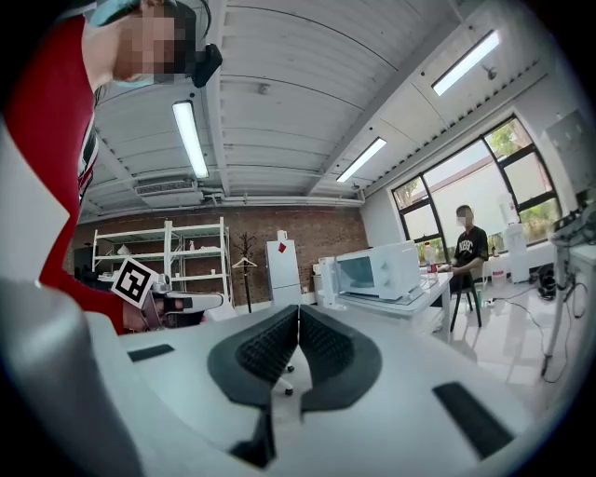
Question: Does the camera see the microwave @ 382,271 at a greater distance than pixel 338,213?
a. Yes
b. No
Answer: b

